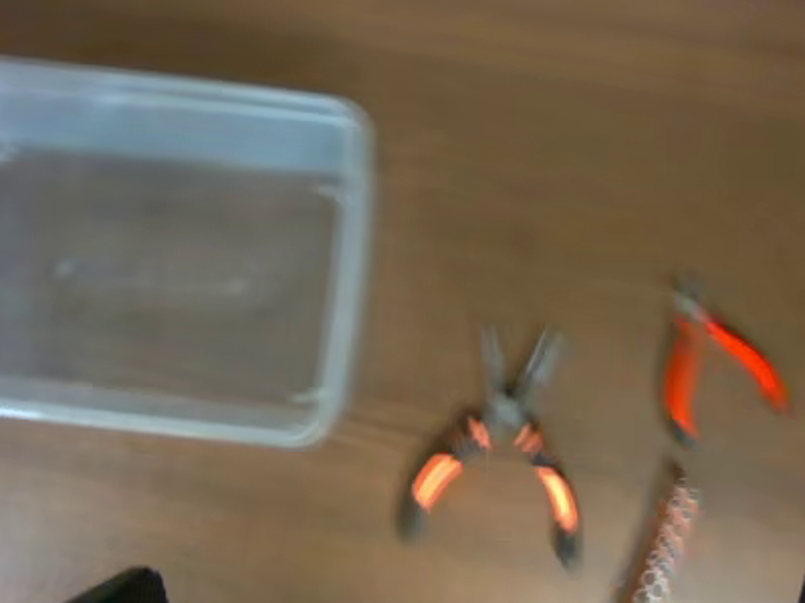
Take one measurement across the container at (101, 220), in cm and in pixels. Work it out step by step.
Actual span ≈ 22.9 cm
Opposite edges: (72, 422), (109, 71)
Apparent span = √((109 − 72)² + (422 − 71)²) = 353 px
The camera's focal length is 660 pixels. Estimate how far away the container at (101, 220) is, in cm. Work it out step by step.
Distance = focal length × actual span / apparent span = 660 × 22.9 / 353 = 42.8 cm
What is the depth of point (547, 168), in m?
0.444
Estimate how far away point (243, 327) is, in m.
0.443
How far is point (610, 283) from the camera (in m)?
0.439
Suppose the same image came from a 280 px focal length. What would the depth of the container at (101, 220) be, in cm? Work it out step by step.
Distance = focal length × actual span / apparent span = 280 × 22.9 / 353 = 18.2 cm
